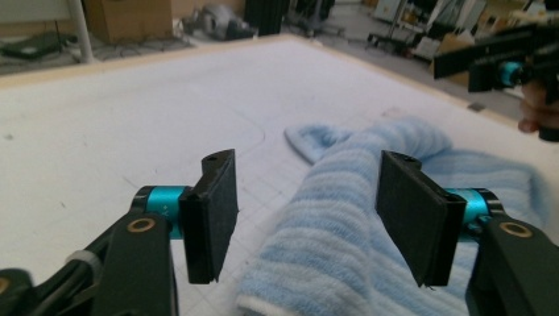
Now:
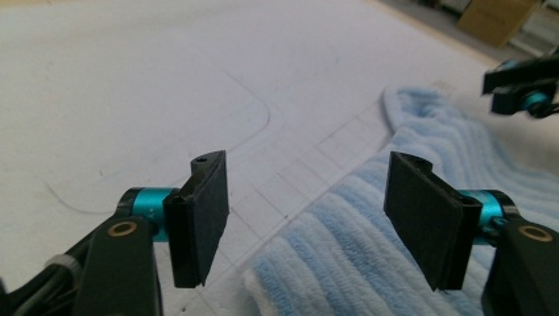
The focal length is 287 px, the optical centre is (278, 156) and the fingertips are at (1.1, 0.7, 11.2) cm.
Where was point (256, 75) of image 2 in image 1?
[253, 110]
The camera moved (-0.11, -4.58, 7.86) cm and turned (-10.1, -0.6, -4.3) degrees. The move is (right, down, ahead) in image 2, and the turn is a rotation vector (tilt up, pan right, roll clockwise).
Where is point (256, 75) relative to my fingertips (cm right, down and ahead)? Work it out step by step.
Match in image 1: (253, 110)
Lens distortion: small
With the camera's turn undone = (253, 110) rotated by (10.1, 0.6, 4.3) degrees = (261, 54)
Disparity in y = 54 − 75 = -21 px
Pixels from centre = 54 − 156 = -102 px
Depth = (focal length × move down − pixels from centre × move ahead) / disparity = (287 × (-4.58) − (-102) × 7.86) / (-21) = (-1314.46 − (-801.72)) / (-21) = -512.74 / (-21) = 24.4 cm
Right of the camera = (x − centre x) × depth / focal length = (256 − 278) × 24.4 / 287 = -1.9 cm
Down from the camera = (y − centre y) × depth / focal length = (75 − 156) × 24.4 / 287 = -6.9 cm
From the fingertips = (right, down, depth) − fingertips = (-1.9, -6.9, 24.4) − (1.1, 0.7, 11.2) = (-3.0, -7.6, 13.2) cm
Between the fingers? no
